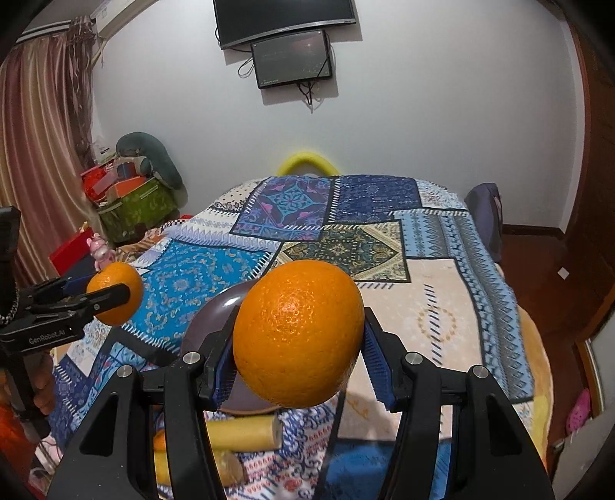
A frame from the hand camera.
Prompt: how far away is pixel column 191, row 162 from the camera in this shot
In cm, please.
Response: 140.1

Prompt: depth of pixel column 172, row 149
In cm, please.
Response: 135.4

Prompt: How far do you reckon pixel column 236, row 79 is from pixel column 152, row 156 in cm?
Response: 73.9

